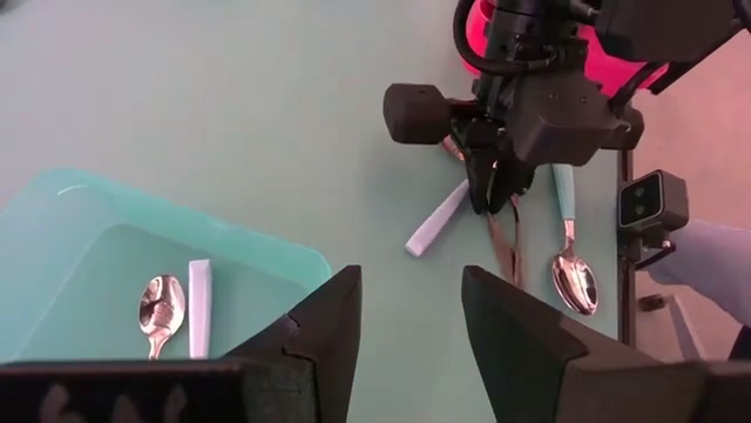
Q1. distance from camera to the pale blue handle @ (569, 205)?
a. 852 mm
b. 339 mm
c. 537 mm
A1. b

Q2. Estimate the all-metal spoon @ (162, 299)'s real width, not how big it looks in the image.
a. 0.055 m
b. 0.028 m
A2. b

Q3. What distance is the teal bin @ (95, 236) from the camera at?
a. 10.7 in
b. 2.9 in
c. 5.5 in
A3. a

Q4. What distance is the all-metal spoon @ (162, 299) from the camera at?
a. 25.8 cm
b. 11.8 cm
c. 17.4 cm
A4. a

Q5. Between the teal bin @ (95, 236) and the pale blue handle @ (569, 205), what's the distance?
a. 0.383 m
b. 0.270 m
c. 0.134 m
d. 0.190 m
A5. a

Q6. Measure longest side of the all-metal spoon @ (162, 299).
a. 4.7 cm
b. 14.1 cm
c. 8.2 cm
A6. a

